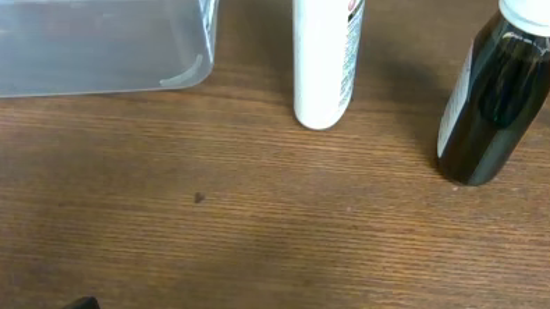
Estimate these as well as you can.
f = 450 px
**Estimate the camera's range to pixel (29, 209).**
About 0.231 meters from the camera.

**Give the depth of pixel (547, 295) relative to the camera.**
It's 0.189 meters away.

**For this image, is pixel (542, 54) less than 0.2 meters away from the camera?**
yes

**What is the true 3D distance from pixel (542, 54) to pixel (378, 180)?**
Roughly 0.098 meters in a straight line.

